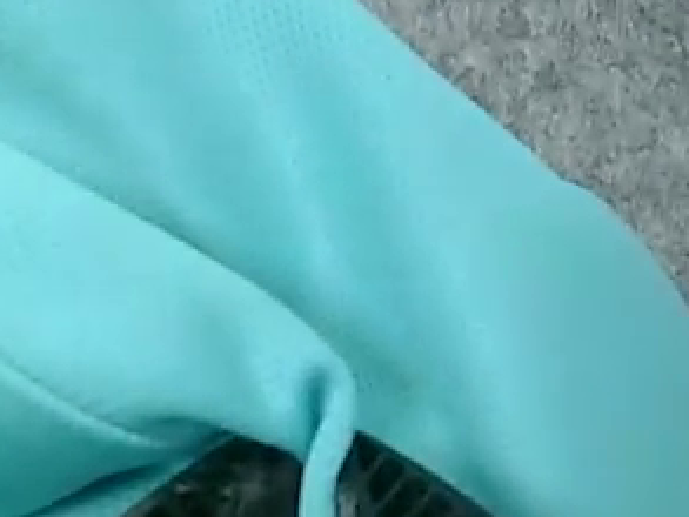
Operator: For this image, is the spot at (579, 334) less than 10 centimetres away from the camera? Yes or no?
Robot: No
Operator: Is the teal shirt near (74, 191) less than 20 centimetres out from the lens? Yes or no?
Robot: Yes
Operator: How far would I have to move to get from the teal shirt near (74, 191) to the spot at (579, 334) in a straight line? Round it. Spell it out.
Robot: Seven centimetres
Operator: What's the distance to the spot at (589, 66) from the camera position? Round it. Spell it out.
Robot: Nineteen centimetres
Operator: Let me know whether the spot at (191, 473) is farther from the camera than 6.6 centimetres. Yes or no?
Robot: Yes
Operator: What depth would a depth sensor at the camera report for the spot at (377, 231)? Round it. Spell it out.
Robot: Fourteen centimetres
